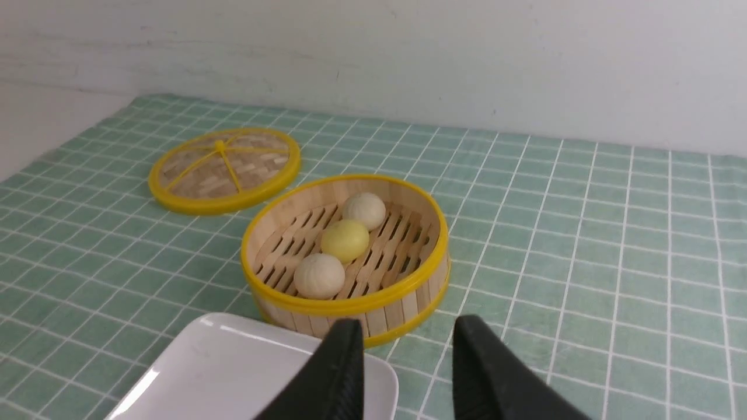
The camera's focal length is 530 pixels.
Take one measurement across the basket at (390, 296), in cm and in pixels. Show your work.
Actual span ≈ 22.4 cm
Edge pixels: (242, 242), (449, 271)
Apparent span = √((449 - 242)² + (271 - 242)²) = 209 px
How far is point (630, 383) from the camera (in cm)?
45.9
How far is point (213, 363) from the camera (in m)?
0.52
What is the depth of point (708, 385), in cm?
44.9
